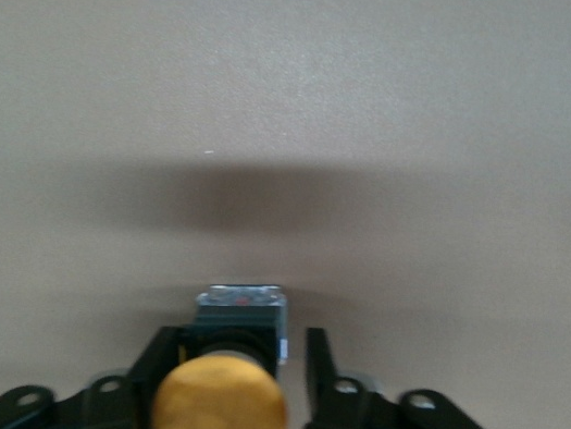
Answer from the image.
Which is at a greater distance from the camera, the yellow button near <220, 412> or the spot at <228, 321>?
the spot at <228, 321>
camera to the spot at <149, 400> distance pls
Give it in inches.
roughly 4.8 inches
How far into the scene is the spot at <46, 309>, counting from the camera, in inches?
roughly 7.5 inches
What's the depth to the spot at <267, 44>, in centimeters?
roughly 17.3 centimeters
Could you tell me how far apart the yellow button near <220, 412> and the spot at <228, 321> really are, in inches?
roughly 1.5 inches
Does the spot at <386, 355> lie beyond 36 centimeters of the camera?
no
